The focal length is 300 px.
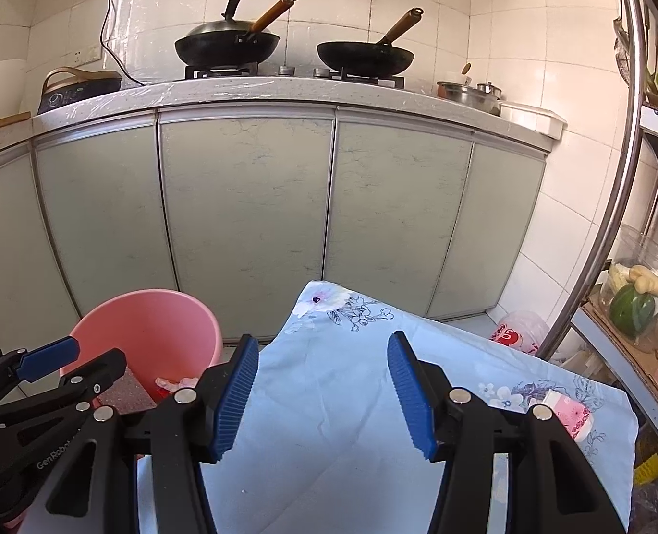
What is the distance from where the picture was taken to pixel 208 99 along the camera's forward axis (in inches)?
19.51

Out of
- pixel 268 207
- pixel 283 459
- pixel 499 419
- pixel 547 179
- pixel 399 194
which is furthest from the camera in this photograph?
pixel 547 179

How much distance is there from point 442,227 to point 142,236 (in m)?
0.821

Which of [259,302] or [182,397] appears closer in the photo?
[182,397]

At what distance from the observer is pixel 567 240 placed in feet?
2.460

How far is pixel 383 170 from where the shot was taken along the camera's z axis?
689 mm

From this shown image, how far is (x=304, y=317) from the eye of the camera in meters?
0.375

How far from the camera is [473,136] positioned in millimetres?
686

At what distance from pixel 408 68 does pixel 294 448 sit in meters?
1.368

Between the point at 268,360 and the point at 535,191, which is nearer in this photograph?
the point at 268,360

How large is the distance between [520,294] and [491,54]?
1040 mm

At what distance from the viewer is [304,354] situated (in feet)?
1.078

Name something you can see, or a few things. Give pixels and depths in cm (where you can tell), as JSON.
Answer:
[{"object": "plastic bag", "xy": [516, 330], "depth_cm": 81.8}, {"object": "metal rack", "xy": [629, 148]}, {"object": "cloth", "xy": [331, 401], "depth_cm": 28.0}]

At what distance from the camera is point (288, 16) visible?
828 mm

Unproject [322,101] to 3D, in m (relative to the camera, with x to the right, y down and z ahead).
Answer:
(-0.011, -0.356, 0.567)

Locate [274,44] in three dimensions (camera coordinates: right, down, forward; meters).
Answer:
(-0.157, -0.657, 0.680)

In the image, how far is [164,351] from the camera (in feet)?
1.376

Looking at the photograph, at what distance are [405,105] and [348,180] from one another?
230 millimetres
